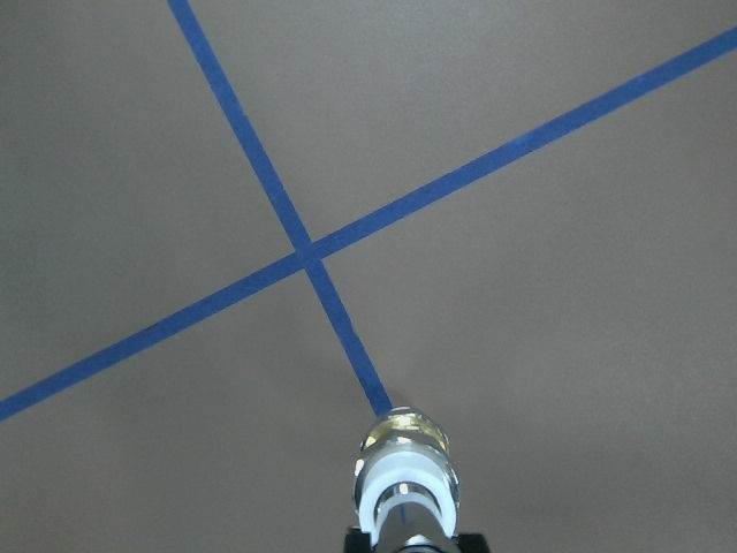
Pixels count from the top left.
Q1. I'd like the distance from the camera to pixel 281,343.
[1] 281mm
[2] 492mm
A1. [1]

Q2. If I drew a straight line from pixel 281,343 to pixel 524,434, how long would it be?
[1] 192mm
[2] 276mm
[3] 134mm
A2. [3]

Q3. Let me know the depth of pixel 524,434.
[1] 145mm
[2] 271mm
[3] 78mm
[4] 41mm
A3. [2]

